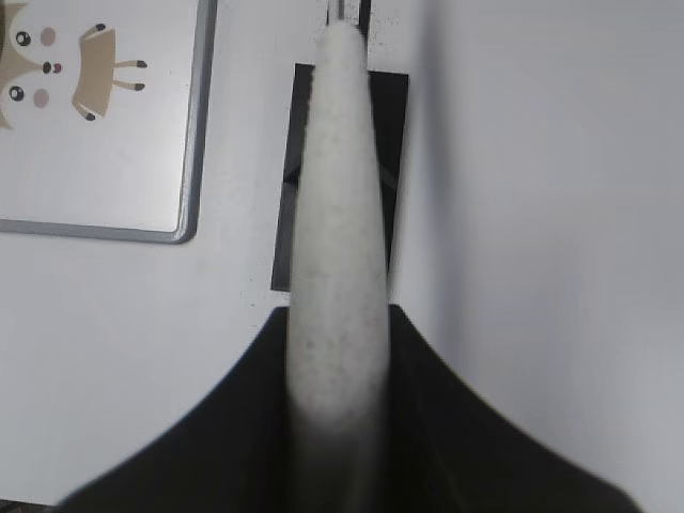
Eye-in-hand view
Measured from the camera, pixel (13, 262) is 364 millimeters away.
In camera coordinates, pixel (62, 360) has a depth of 362 millimeters.
The depth of pixel (494, 22) is 361 millimeters.
The scene depth at pixel (135, 309) is 362 millimeters.
distance from pixel (135, 309) to pixel (13, 262) is roughly 90 millimeters
